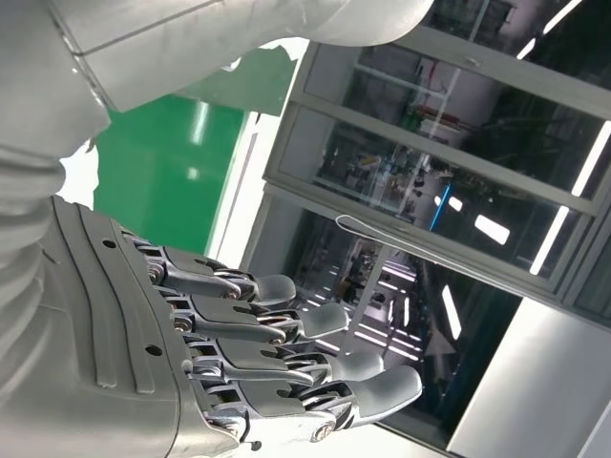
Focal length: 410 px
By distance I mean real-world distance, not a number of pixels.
Operator: dist the point at (593, 290) to the point at (471, 198)?
Robot: 0.95 m
Operator: dist the point at (609, 335) to the point at (512, 228)?
Robot: 0.87 m
Operator: dist the point at (558, 406) to the point at (551, 93)?
Robot: 2.02 m
Operator: In this picture, how far from the camera is the point at (551, 93)?
Robot: 2.52 m
